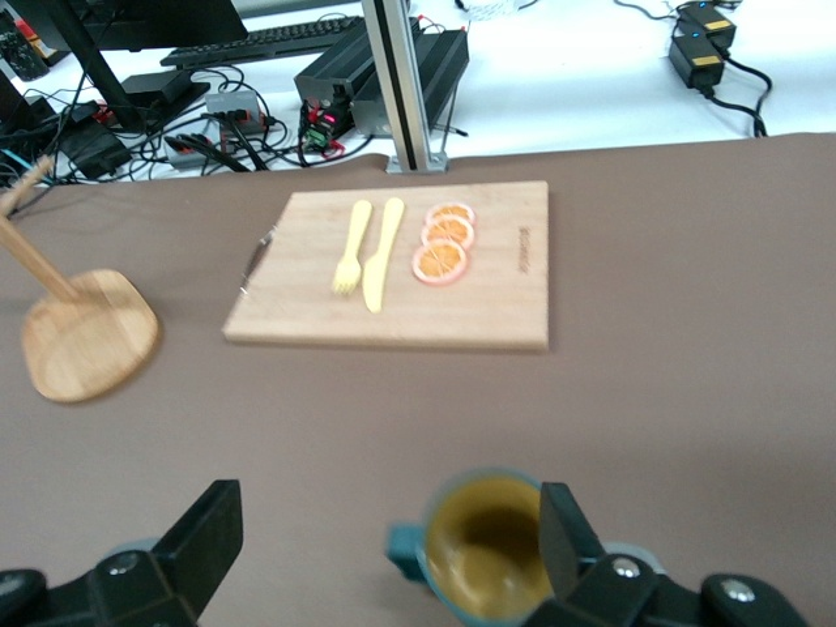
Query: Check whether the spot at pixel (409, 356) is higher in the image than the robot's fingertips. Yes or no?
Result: Yes
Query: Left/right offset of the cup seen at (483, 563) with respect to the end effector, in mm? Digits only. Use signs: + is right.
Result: +48
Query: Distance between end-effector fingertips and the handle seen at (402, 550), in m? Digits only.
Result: 0.158
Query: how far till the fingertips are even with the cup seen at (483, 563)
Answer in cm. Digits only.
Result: 14.0
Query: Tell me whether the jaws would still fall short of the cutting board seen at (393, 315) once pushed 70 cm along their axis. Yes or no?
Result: No
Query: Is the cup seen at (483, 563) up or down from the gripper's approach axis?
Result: down
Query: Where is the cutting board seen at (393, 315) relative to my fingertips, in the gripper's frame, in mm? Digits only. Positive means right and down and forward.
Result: (-18, -36, +340)
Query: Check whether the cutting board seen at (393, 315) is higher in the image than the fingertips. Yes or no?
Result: Yes
